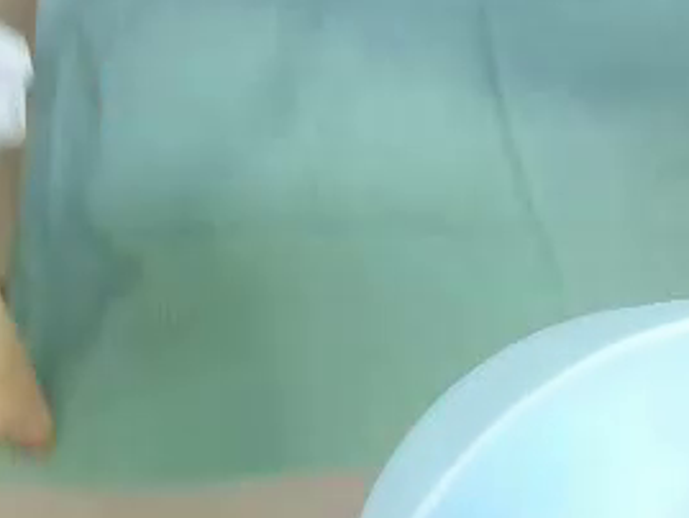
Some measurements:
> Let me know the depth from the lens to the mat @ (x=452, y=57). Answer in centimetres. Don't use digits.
forty-six centimetres
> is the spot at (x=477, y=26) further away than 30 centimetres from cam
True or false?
true
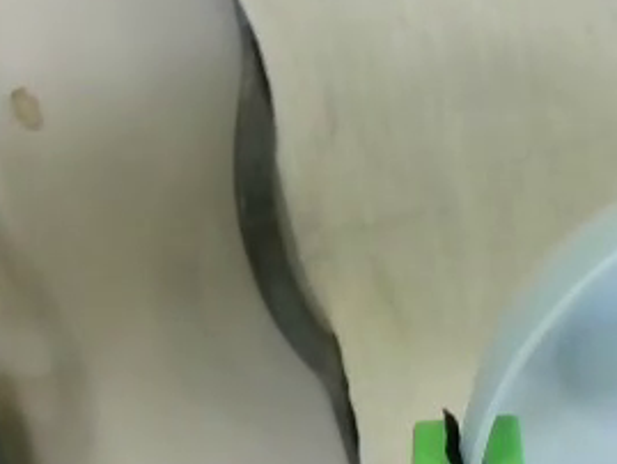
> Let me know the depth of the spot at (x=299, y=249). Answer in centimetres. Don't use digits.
twenty-eight centimetres
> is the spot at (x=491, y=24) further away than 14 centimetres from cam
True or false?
true
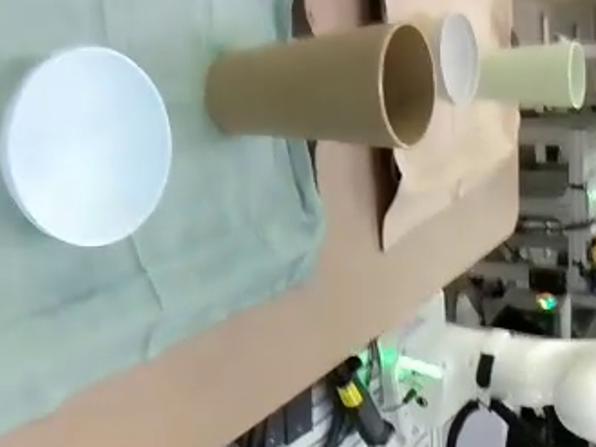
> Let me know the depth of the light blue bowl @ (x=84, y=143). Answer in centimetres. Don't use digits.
forty centimetres
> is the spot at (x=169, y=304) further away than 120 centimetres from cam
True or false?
false
